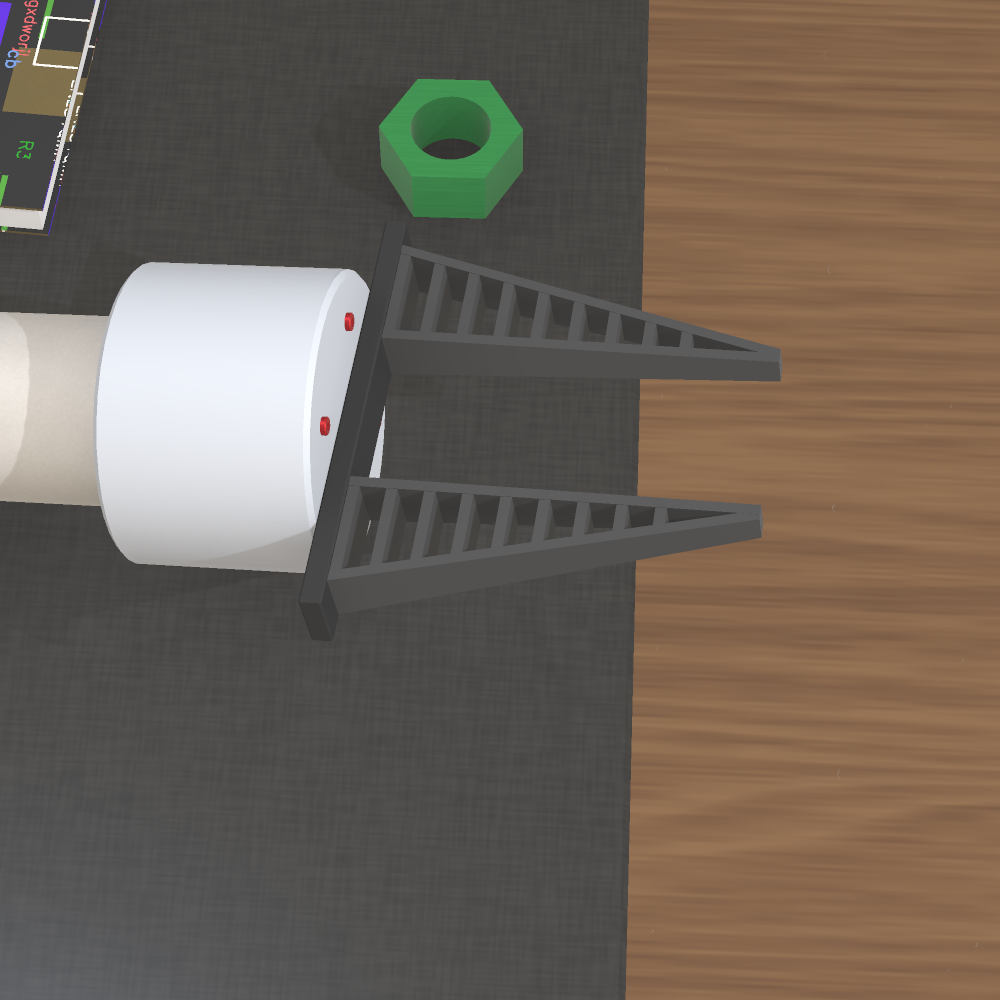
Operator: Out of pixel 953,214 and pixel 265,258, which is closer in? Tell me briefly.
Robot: Going with pixel 265,258.
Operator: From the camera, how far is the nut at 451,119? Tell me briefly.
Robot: That's 88.0 cm.
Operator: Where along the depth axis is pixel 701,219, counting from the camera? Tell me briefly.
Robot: Roughly 169.4 cm.
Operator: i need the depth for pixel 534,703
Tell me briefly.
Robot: Pixel 534,703 sits about 78.2 cm away.
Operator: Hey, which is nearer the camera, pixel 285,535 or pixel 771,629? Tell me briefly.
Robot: That's pixel 285,535.
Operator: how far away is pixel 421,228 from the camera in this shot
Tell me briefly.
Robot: Maybe 86.9 cm.
